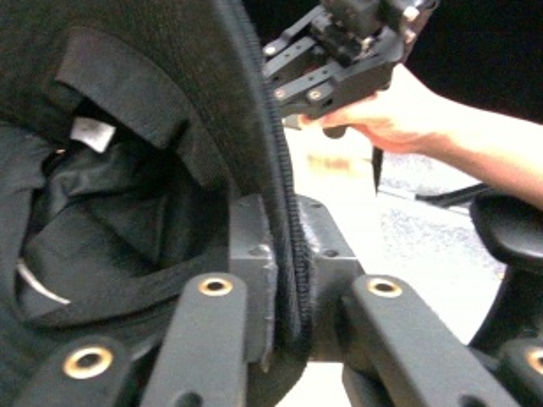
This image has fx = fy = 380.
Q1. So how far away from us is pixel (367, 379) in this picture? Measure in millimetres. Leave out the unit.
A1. 71

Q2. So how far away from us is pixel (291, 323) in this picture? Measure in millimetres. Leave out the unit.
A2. 84

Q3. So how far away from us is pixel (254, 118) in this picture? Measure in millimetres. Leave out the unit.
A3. 92

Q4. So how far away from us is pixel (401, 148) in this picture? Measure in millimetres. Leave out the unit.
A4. 347

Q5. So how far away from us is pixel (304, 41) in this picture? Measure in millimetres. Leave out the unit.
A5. 289

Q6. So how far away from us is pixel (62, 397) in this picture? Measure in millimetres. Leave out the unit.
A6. 47

